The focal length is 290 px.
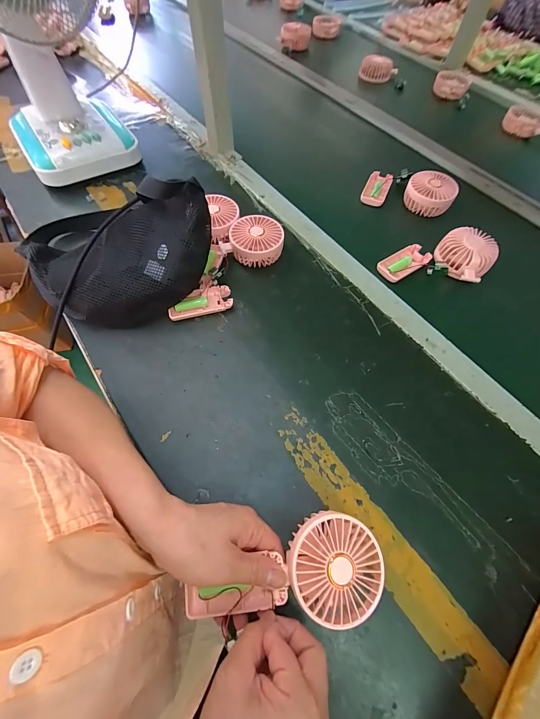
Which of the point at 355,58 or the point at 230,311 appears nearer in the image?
the point at 230,311

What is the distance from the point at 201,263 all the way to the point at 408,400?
1.083 feet

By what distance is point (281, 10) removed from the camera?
36.60 inches

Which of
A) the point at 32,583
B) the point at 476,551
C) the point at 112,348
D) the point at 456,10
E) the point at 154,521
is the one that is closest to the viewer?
the point at 32,583

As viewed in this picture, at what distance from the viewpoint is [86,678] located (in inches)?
6.21

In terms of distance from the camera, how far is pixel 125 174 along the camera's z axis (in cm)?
58.0

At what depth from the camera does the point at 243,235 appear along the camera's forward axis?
1.510 ft

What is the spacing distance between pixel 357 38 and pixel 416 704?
1.347 meters

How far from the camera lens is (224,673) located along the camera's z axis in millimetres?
202

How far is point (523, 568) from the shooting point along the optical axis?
298 mm

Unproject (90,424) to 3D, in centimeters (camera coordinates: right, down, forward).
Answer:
(-17.3, 6.2, 27.7)

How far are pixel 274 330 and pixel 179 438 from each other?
0.198 m

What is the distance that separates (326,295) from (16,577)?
17.19 inches

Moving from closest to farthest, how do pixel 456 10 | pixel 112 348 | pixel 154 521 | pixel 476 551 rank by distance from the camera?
pixel 154 521, pixel 476 551, pixel 112 348, pixel 456 10

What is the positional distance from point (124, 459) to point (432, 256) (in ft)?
1.710

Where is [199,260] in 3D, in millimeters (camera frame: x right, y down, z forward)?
(-93, -131, 380)

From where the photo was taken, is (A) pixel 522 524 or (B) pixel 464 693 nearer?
(B) pixel 464 693

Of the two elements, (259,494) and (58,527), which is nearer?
(58,527)

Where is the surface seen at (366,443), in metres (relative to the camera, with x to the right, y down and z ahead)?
(0.120, 0.104, 0.357)

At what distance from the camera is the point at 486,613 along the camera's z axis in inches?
11.13

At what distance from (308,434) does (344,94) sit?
2.626 ft

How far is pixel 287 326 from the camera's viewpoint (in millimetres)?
433

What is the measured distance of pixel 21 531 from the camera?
156 mm
